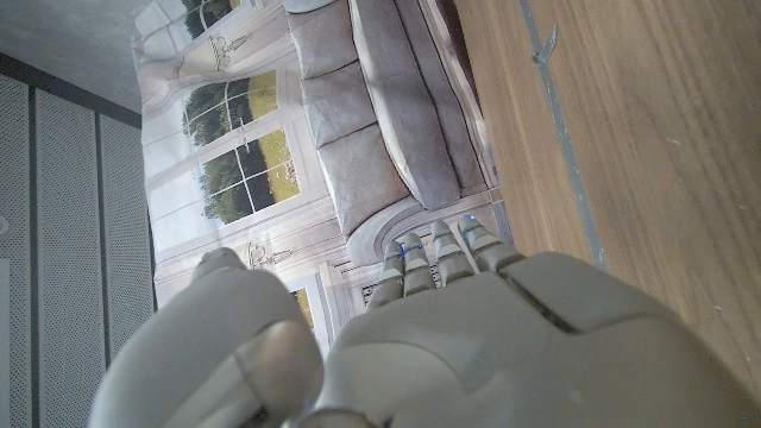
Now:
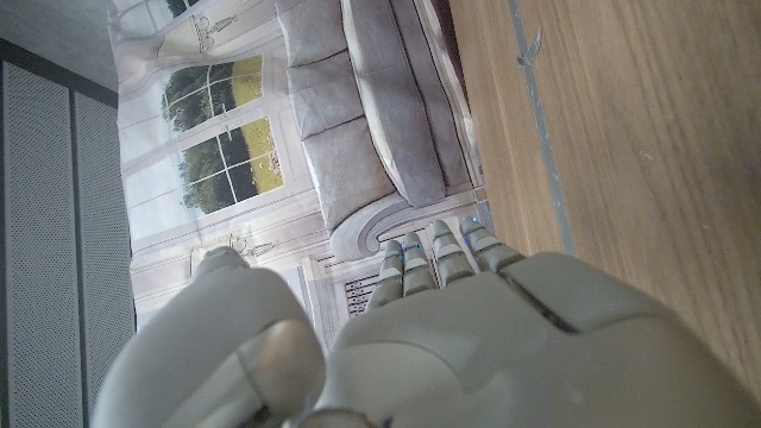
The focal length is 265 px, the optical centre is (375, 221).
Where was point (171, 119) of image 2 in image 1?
[192, 134]
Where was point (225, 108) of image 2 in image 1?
[242, 122]
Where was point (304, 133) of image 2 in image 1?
[319, 142]
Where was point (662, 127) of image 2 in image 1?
[690, 112]
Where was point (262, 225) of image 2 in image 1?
[280, 232]
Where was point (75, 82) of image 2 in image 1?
[101, 105]
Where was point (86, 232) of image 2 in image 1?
[110, 246]
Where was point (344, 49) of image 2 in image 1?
[355, 59]
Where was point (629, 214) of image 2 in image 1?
[658, 201]
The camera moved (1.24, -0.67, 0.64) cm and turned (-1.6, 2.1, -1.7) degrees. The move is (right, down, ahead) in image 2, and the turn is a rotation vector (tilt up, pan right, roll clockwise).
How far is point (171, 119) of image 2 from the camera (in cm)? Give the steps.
Same point in image 1: (192, 134)
Lens distortion: small, but non-square pixels can throw off triangulation
Depth by eye ~ 65.6 cm
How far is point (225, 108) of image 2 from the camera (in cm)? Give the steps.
Same point in image 1: (242, 122)
Lens distortion: small, but non-square pixels can throw off triangulation
Depth by eye ~ 61.9 cm
